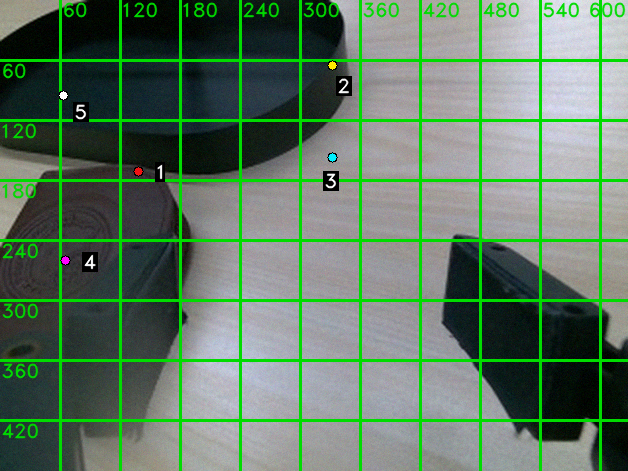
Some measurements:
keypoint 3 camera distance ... 23 cm
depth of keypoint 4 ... 17 cm
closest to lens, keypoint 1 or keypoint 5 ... Keypoint 1
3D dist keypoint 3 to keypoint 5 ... 23 cm
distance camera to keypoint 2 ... 23 cm
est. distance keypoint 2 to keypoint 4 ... 17 cm
